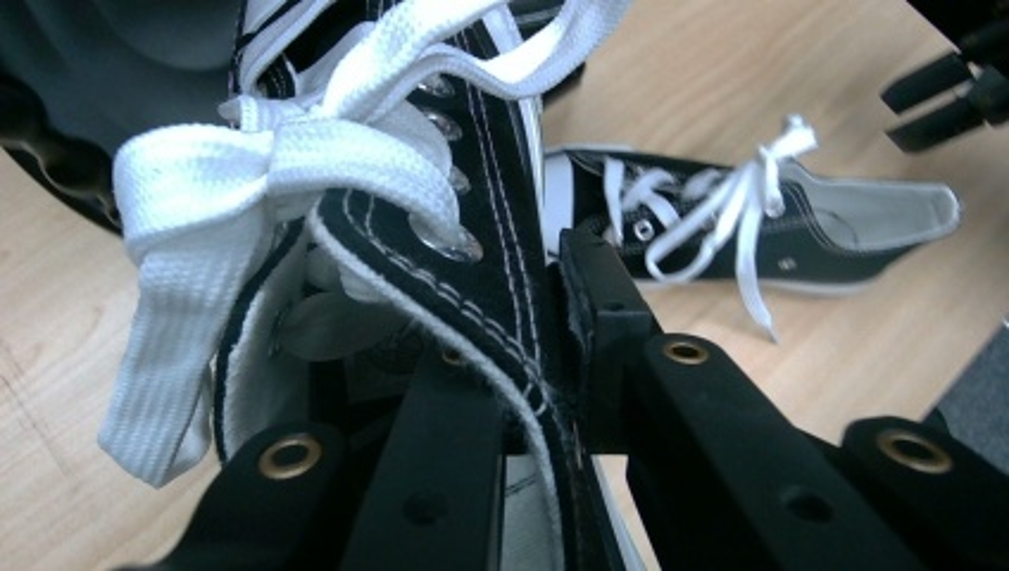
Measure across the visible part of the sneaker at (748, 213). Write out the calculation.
True size: about 18.0 cm
Opposite edges: (576, 147), (885, 266)
Size in pixels = sqrt((885 - 576)^2 + (266 - 147)^2) = 331 px
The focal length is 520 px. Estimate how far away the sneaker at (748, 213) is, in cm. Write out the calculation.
Depth = focal length * true size / size in pixels = 520 * 18.0 / 331 = 28.3 cm
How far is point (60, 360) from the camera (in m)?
0.27
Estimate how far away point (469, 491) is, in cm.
5.6
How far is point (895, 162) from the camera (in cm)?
36.7
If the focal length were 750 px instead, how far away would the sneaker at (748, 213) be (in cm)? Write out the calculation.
Depth = focal length * true size / size in pixels = 750 * 18.0 / 331 = 40.8 cm
